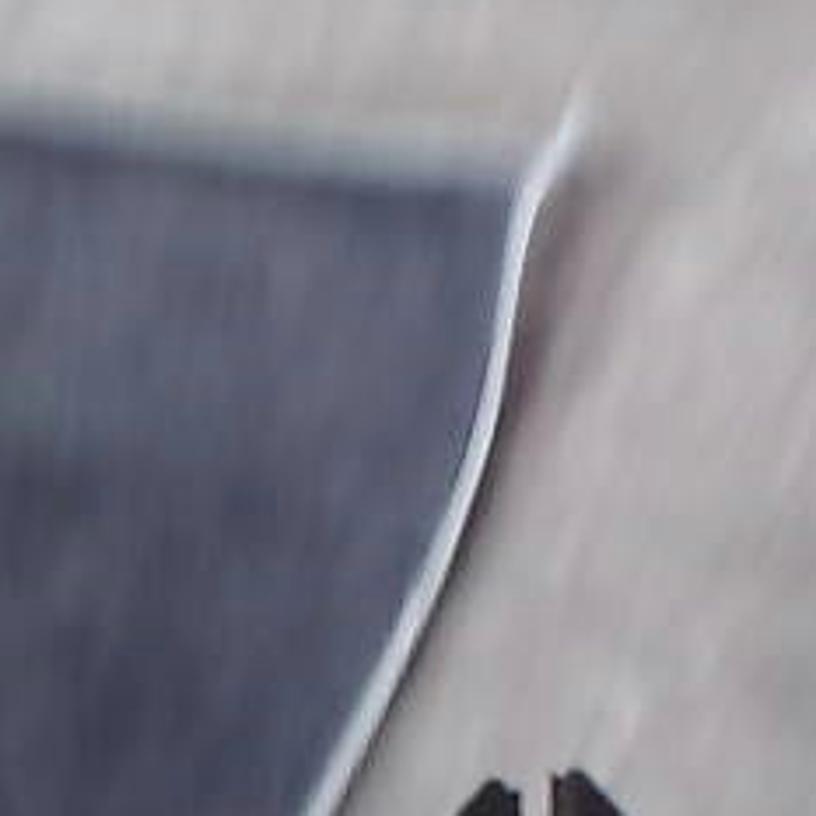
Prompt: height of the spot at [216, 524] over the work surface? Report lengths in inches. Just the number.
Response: 0.0

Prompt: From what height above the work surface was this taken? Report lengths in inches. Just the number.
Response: 10.0

